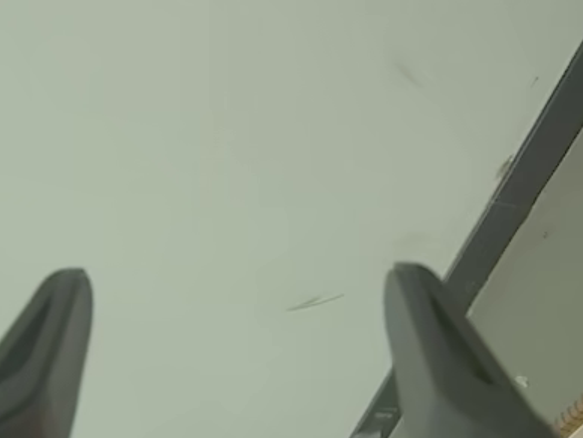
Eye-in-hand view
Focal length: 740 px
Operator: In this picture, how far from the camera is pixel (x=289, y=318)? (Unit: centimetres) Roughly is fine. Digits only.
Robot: 75
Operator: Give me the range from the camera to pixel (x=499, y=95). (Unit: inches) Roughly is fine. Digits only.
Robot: 26
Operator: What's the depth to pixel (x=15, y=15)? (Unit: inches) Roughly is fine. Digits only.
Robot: 20
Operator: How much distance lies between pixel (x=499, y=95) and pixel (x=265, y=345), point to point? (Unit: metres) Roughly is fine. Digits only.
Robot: 0.33
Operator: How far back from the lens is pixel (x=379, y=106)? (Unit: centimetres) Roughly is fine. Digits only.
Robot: 63
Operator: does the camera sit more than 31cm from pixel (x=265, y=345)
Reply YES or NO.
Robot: YES.
